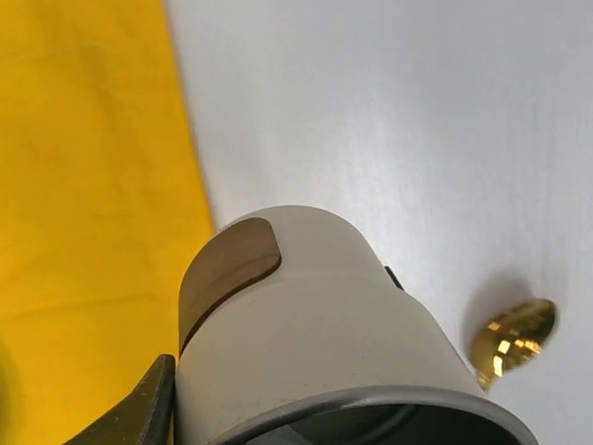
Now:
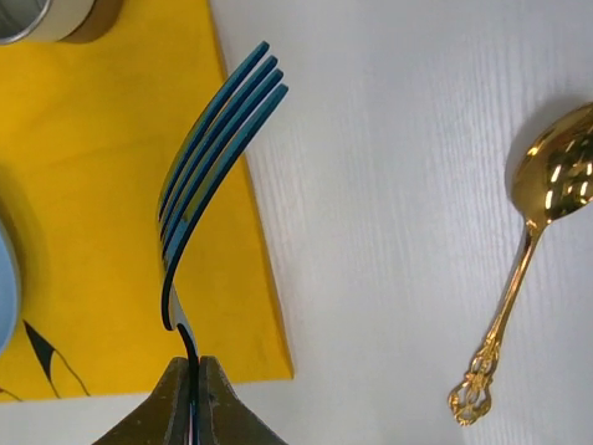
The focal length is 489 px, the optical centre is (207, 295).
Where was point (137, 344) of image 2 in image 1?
out of view
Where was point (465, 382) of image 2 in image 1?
out of view
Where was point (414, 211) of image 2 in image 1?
hidden
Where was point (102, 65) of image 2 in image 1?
[92, 227]
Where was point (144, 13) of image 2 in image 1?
[139, 185]
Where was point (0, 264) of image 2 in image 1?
out of view
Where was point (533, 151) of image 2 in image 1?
[488, 327]
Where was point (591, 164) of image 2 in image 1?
[532, 342]
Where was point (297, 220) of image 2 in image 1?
hidden
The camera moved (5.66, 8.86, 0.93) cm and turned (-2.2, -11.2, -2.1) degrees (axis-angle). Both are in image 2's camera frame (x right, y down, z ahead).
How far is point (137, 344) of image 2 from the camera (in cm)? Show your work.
Match in image 1: out of view, so can't triangulate
Depth by eye ≈ 38.4 cm
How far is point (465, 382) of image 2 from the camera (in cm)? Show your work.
Match in image 1: out of view, so can't triangulate
Depth by eye ≈ 31.6 cm
